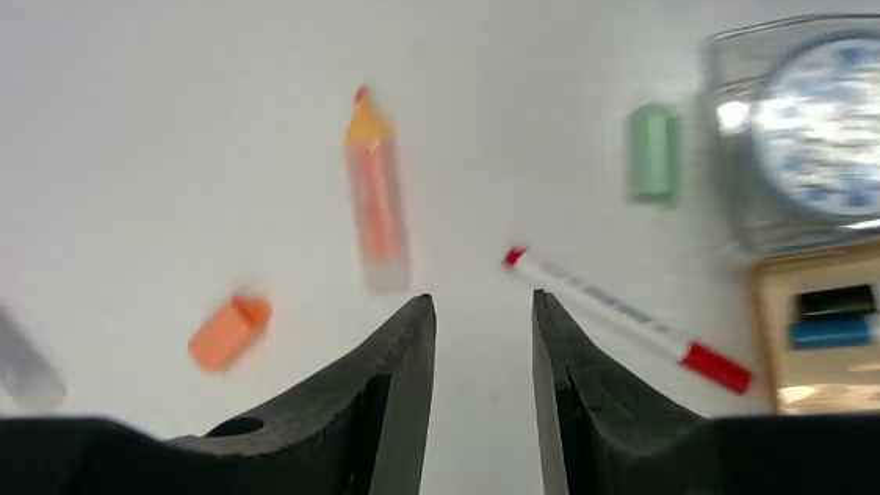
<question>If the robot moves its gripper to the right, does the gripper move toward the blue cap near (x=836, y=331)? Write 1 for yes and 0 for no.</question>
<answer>1</answer>
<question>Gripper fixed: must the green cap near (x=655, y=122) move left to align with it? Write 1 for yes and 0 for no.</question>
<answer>1</answer>
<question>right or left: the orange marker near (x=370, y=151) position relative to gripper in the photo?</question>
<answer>left</answer>
